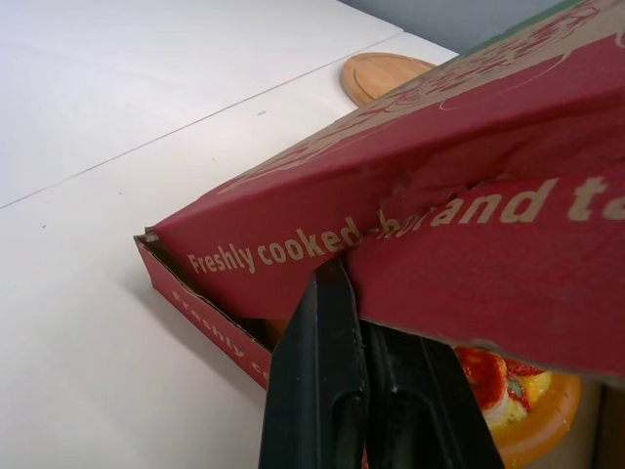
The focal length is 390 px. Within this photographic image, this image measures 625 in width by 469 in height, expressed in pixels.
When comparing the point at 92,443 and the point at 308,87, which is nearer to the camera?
the point at 92,443

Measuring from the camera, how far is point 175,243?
0.153 m

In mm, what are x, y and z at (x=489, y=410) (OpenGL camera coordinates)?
(73, -73, -159)

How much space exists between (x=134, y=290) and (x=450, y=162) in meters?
0.167

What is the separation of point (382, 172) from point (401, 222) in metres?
0.011

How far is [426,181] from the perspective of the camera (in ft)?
0.237

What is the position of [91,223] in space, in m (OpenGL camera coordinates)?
(-0.121, 0.007, -0.207)

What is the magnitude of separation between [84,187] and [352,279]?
0.205m

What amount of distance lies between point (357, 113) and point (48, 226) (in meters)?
0.171

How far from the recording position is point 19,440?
13.6 cm

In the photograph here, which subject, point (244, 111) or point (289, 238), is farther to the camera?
point (244, 111)

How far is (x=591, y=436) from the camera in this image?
188 mm

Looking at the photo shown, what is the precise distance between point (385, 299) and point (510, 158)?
0.032 metres

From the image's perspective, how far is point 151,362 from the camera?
0.165 metres

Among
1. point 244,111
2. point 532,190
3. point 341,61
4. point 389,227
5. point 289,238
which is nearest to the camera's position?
point 532,190

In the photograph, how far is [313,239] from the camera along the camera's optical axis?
0.327 ft

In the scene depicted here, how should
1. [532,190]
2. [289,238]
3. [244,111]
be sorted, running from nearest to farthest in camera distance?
[532,190], [289,238], [244,111]

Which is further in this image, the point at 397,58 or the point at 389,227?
the point at 397,58

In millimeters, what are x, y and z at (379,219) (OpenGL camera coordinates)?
(14, 4, -84)

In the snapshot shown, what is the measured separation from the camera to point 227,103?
0.326 metres

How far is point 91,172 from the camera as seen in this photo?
23.4cm

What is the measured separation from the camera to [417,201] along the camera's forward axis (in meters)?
0.075

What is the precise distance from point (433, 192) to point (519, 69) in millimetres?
34
